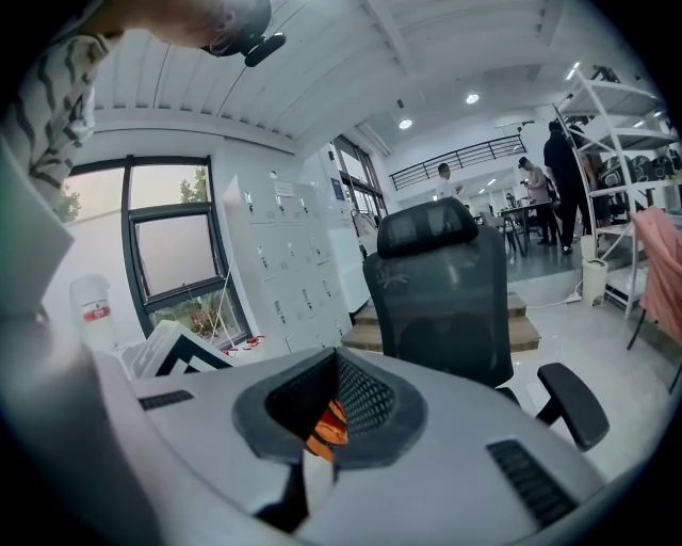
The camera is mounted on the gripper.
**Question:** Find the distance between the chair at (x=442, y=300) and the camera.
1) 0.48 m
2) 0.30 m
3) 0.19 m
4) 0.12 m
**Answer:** 1)

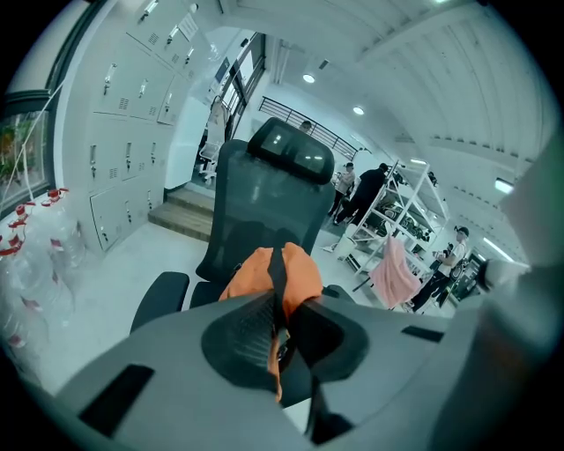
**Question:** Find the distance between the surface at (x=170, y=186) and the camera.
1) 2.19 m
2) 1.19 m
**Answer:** 2)

